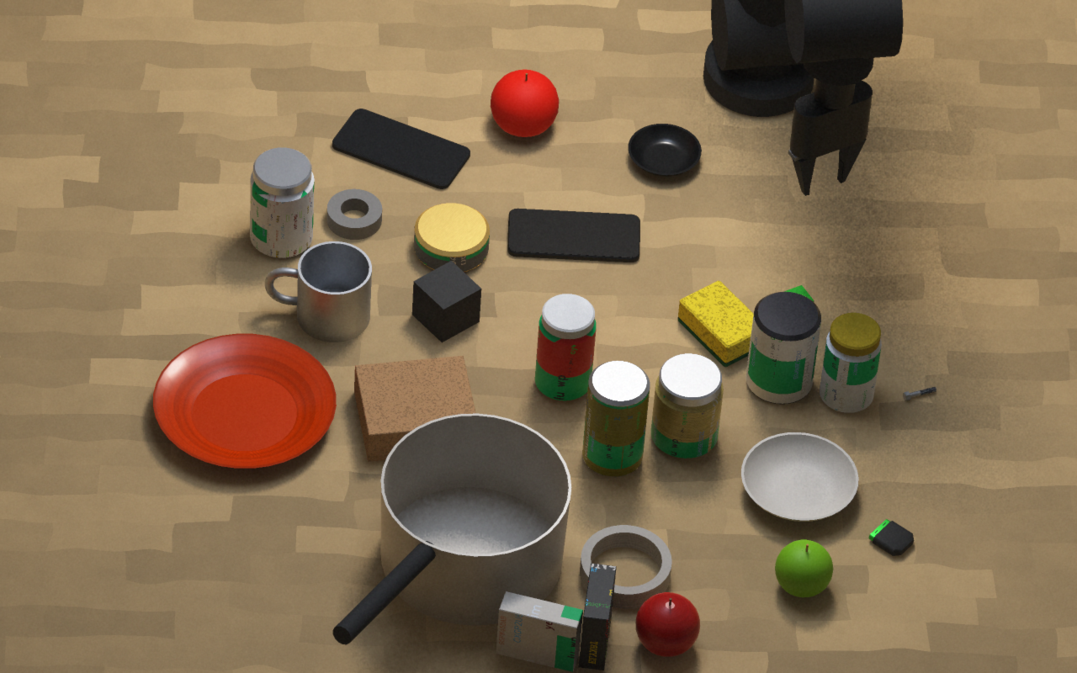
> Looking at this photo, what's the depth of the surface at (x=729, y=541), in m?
5.00 m.
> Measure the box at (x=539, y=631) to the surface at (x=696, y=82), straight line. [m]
0.91 m.
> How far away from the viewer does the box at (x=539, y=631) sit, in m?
4.83 m.
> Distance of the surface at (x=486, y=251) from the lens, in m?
5.27 m.
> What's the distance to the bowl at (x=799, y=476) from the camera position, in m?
5.07 m.
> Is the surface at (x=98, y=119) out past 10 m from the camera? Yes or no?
No.
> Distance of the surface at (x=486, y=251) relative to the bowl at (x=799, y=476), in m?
0.47 m.
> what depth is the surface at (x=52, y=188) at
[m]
5.32 m.
